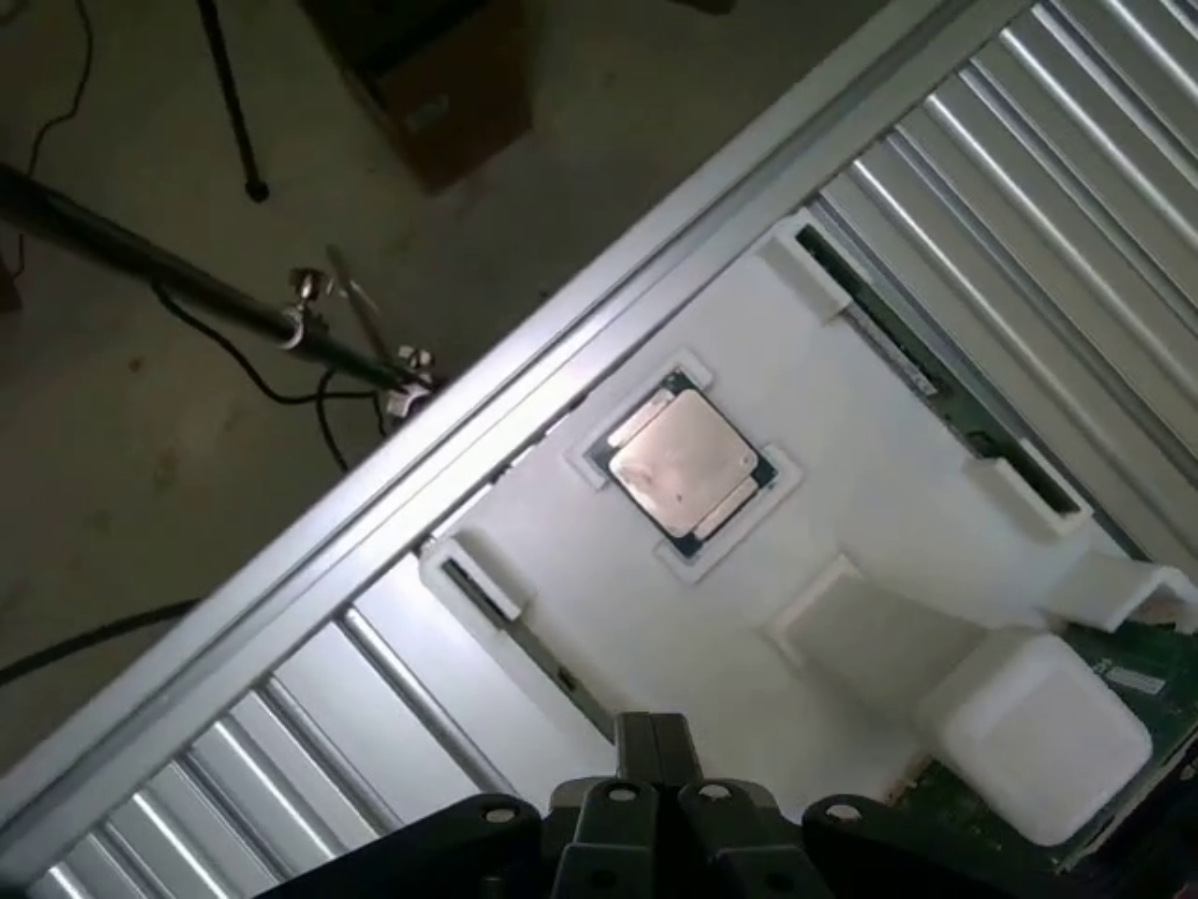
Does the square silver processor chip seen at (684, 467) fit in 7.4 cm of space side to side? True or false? True
